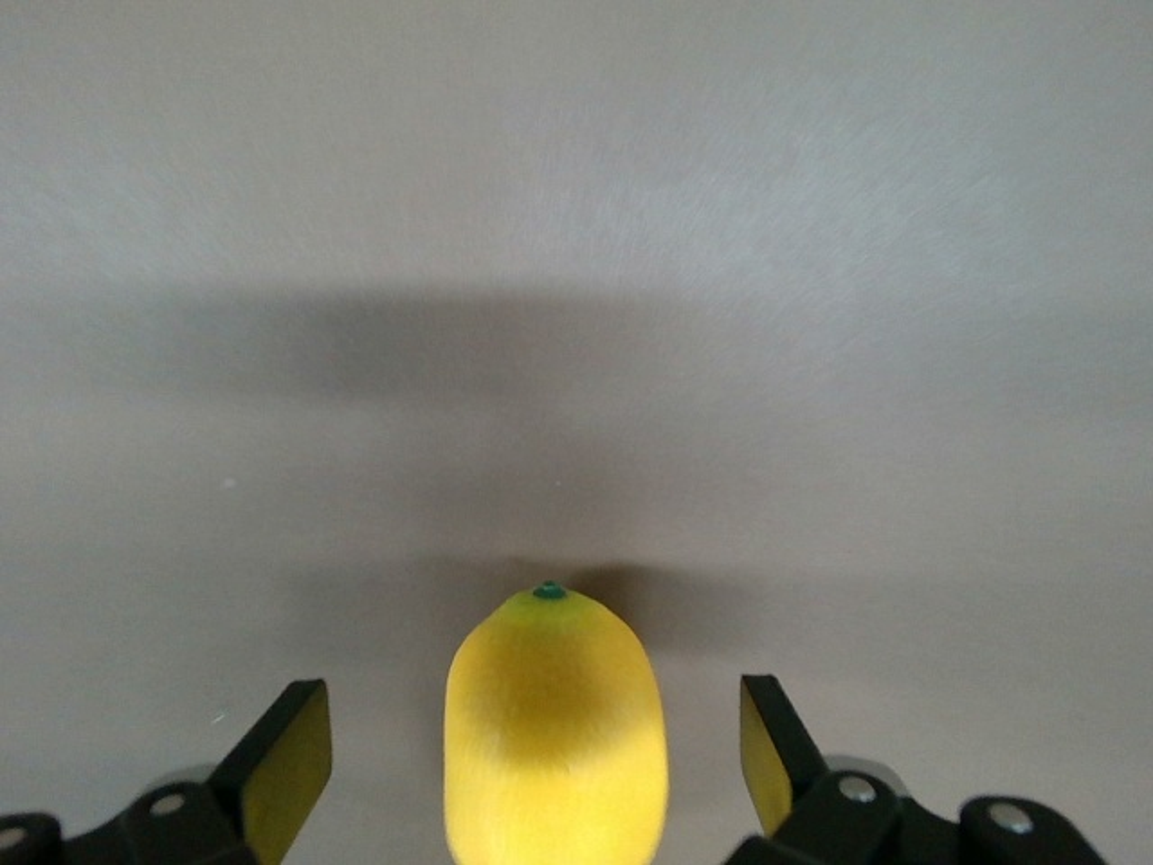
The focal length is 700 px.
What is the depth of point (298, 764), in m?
0.131
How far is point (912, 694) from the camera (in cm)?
21.2
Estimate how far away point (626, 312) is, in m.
0.191
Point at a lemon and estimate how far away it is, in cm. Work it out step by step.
Position in the image: (553, 719)
Edge pixels: (445, 723), (663, 723)
Size in pixels = 663 - 445 = 218 px
True size ≈ 5.2 cm
Distance from the camera = focal length * true size / size in pixels = 700 * 5.2 / 218 = 16.7 cm
